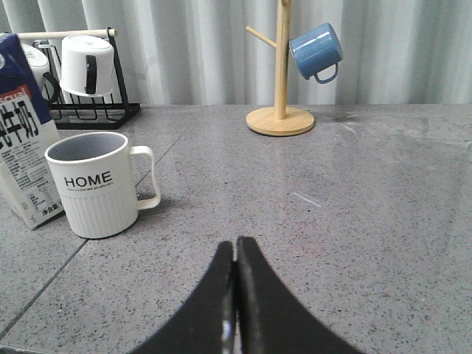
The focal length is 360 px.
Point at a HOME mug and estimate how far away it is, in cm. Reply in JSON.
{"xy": [89, 162], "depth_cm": 35.2}
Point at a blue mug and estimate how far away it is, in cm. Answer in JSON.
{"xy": [317, 51], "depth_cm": 58.3}
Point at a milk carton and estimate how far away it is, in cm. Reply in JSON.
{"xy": [28, 130], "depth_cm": 38.4}
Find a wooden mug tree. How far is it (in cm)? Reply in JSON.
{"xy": [277, 121], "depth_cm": 66.8}
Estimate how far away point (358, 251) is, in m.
0.357
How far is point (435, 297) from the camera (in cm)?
30.1
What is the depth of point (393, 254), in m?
0.350
